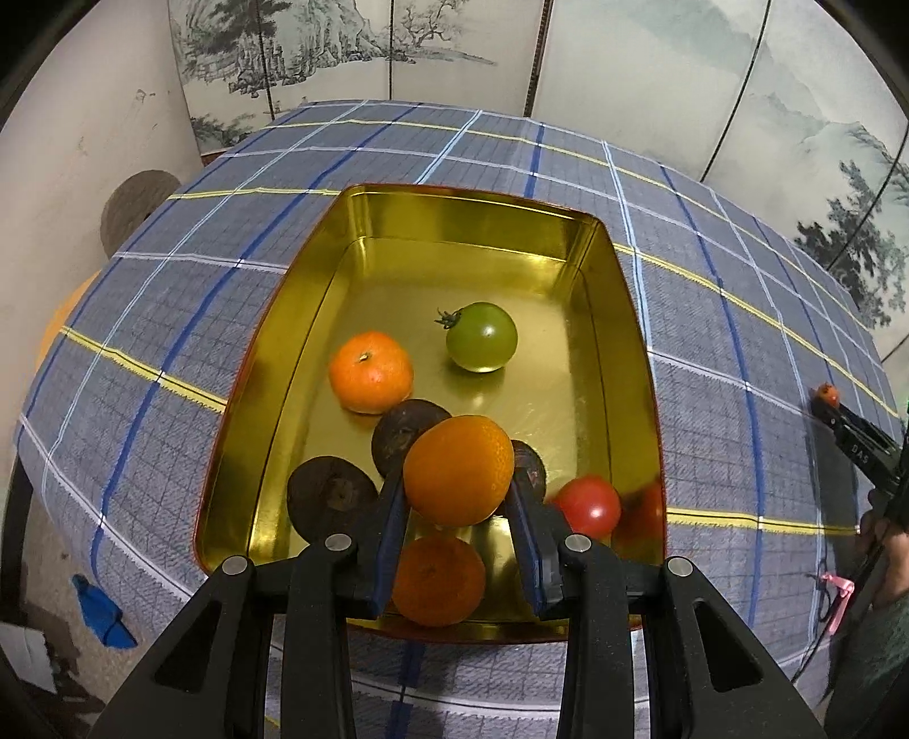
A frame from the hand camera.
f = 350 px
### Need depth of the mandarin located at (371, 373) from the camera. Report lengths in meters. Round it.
0.15 m, roughly.

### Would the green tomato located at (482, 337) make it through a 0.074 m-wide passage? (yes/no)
yes

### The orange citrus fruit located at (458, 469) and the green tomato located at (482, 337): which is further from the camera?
Probably the green tomato.

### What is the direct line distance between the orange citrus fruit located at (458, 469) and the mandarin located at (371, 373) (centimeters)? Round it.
Just about 7 cm.

